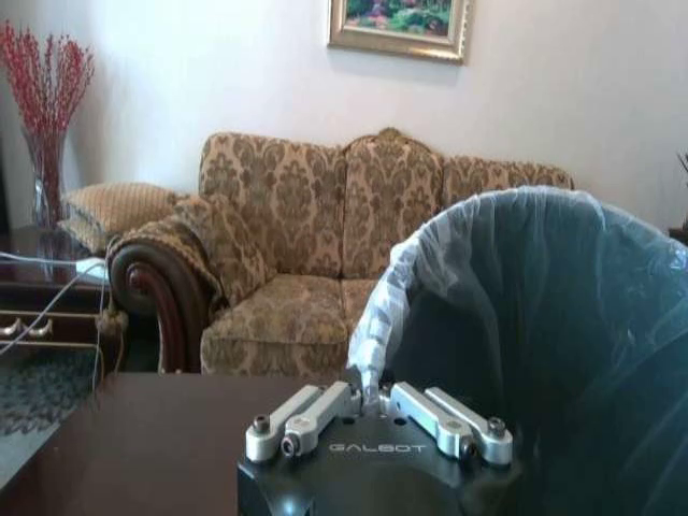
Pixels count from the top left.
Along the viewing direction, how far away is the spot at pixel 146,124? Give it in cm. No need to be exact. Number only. 201
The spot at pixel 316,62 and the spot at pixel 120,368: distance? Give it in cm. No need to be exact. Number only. 154
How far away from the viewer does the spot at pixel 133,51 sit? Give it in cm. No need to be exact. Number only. 194
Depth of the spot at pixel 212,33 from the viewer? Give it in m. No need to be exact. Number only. 1.97
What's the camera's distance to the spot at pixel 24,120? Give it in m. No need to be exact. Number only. 1.75
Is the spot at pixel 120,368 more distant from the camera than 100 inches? No.
